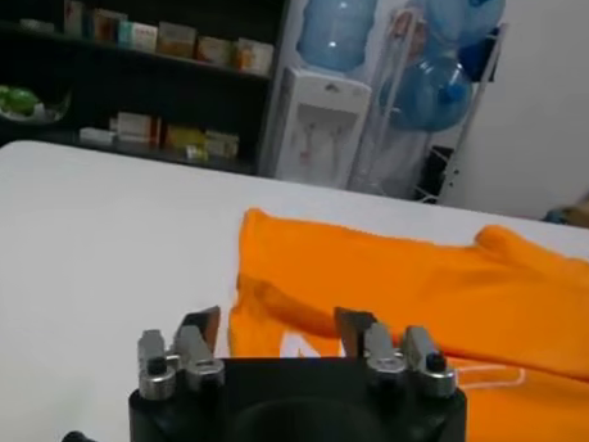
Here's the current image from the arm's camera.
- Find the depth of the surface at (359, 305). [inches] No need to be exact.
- around 15 in
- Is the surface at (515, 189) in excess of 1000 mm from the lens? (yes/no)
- yes
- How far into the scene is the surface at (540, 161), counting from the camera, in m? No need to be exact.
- around 2.20 m
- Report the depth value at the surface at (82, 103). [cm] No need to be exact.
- around 176 cm
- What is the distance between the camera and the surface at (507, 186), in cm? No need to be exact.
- around 223 cm
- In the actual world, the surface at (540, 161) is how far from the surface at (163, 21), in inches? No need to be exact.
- around 76 in
